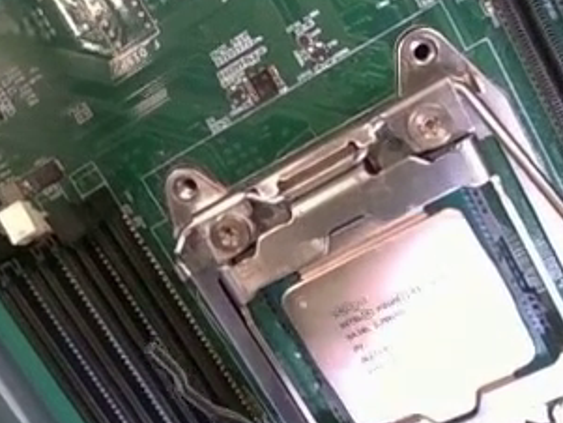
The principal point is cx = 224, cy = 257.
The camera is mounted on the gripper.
If the camera's axes are x right, y down, z forward, what are the coordinates of the cpu relative to the camera, in m?
Answer:
(0.043, 0.013, 0.153)
